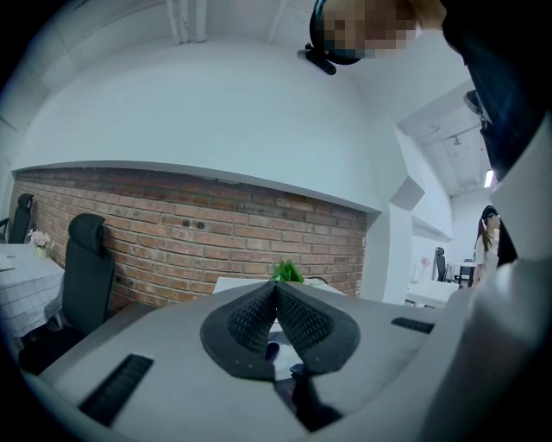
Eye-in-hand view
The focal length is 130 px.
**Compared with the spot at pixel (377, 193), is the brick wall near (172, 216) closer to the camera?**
yes

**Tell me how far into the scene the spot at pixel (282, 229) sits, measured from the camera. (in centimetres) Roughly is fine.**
Somewhere near 67 cm.

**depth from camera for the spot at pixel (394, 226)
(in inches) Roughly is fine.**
The spot at pixel (394, 226) sits about 27 in away.

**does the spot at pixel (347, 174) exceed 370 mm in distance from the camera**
yes

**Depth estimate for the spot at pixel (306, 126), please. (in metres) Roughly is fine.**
Somewhere near 0.64 m.

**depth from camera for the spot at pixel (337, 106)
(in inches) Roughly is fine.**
Somewhere near 30 in.

